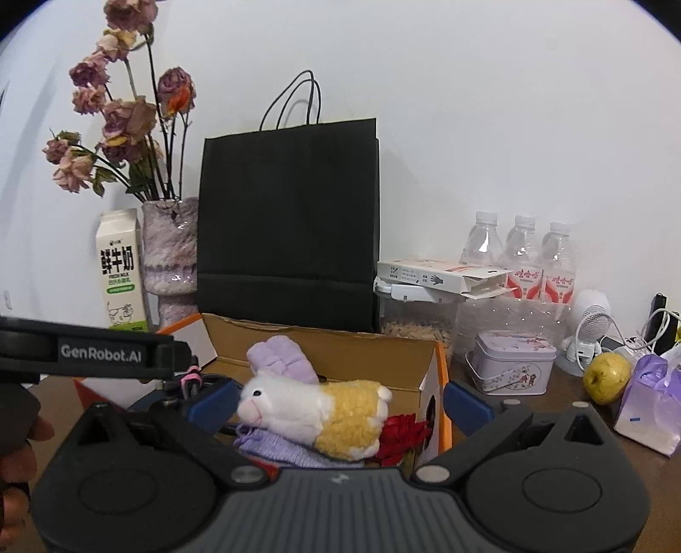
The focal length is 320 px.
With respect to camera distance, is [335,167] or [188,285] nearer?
[335,167]

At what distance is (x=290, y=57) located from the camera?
1.360 feet

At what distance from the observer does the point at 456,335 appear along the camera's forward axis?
1.291 ft

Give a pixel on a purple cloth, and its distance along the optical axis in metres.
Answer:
(277, 447), 0.211 metres

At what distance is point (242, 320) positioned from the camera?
41.1 centimetres

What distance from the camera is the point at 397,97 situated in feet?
1.339

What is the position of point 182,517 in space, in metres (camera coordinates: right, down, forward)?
(-0.027, 0.036, 0.040)

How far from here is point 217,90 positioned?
0.452 meters

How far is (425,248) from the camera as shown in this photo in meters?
0.466

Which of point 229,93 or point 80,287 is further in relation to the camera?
point 80,287

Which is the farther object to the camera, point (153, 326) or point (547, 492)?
point (153, 326)

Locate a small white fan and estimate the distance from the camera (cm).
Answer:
(590, 332), 37.4 cm

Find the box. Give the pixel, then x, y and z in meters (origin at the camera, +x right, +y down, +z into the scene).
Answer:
(362, 357), at (0.025, 0.061, 0.378)

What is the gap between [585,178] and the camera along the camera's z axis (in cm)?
37.1

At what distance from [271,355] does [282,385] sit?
0.116 m

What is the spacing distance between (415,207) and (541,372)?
297 millimetres

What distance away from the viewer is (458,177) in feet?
1.397

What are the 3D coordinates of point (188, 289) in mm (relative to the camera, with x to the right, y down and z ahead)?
(-230, -27, 437)

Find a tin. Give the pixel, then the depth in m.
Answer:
(511, 366), 0.345 m

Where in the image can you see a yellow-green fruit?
(607, 379)

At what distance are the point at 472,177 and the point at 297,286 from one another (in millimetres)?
307

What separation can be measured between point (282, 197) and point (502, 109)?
36.8cm

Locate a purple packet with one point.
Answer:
[651, 404]
